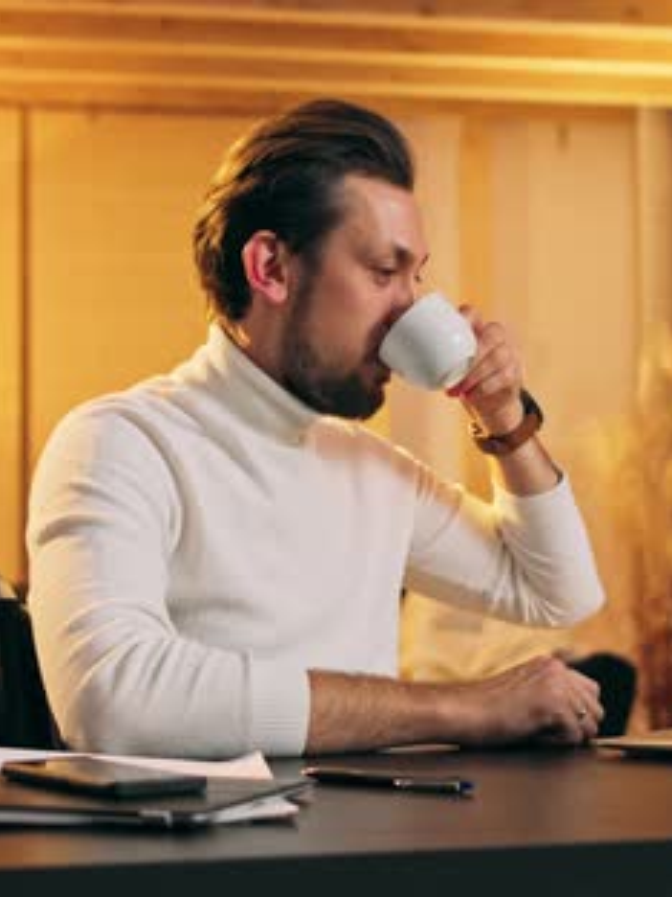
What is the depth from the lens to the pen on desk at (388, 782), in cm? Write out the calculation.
Opposite edges: (303, 772), (474, 787)
Real size across the view ~ 13.0 cm
Size in the image = sqrt((474 - 303)**2 + (787 - 772)**2) = 172 px
Focal length ~ 2110 px
Distance from the camera = focal length * real size / size in the image = 2110 * 13.0 / 172 = 159.5 cm
